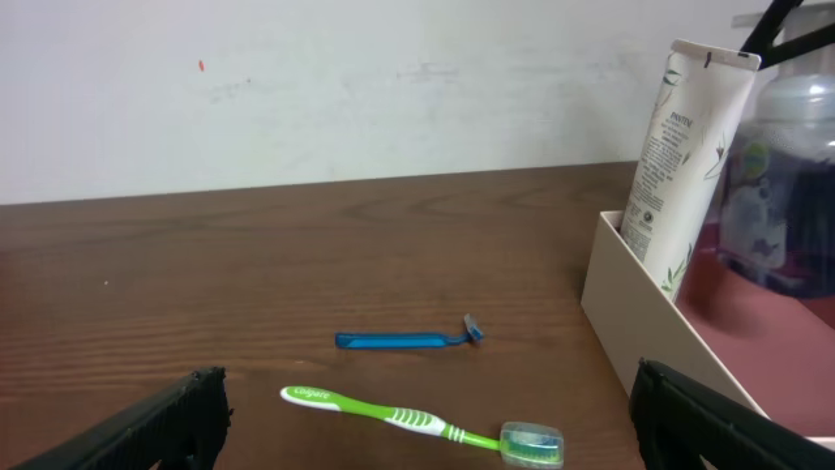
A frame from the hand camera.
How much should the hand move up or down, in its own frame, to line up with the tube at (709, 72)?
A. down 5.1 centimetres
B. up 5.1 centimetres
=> B.
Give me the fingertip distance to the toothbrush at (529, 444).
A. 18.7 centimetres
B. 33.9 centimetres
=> A.
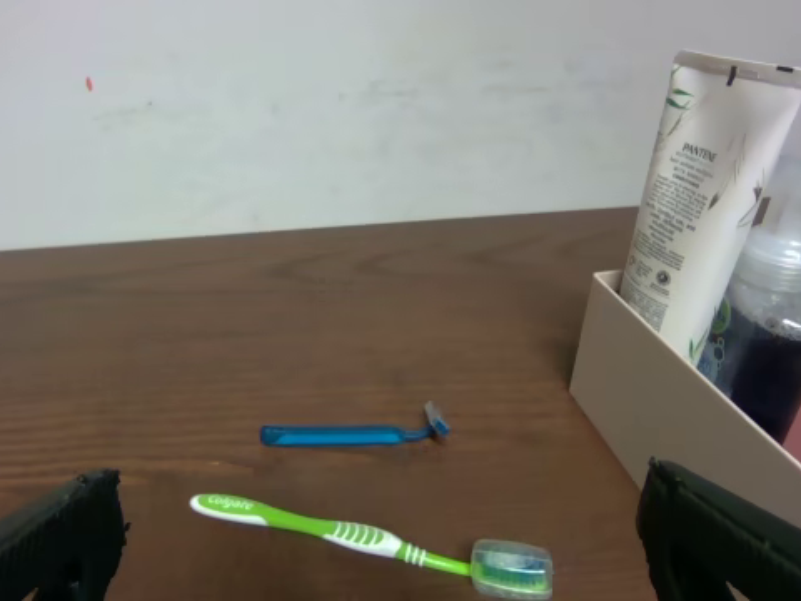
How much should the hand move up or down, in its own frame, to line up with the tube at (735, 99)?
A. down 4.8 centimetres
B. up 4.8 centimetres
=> B.
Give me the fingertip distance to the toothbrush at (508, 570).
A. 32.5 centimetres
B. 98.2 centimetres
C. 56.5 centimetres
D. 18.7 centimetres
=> D.
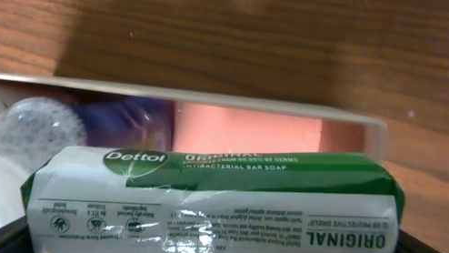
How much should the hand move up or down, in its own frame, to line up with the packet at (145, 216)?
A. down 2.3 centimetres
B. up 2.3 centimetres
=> B.
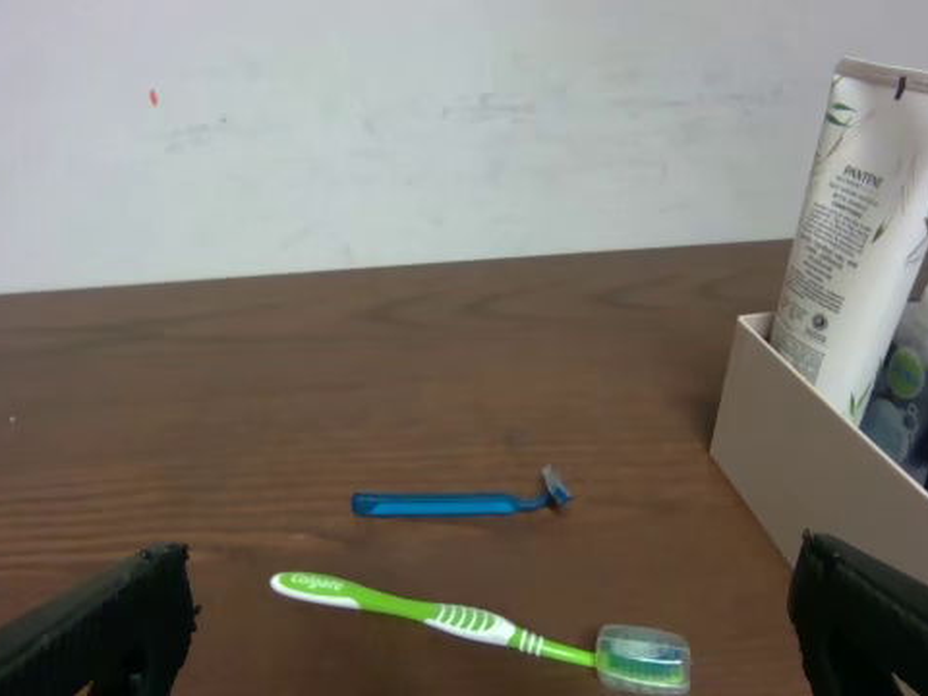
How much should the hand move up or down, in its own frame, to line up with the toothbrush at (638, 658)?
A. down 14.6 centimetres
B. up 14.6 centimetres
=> A.
